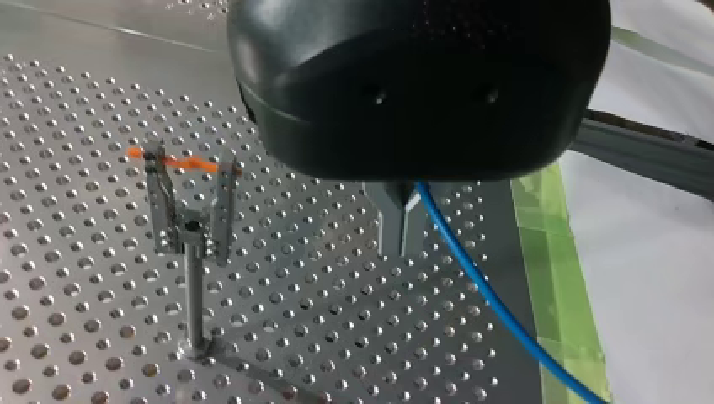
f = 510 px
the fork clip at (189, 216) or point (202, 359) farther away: point (202, 359)
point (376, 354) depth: 33 cm
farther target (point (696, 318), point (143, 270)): point (696, 318)
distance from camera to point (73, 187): 35 cm
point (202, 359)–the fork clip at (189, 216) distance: 12 cm
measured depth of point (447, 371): 33 cm
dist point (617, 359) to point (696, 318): 10 cm
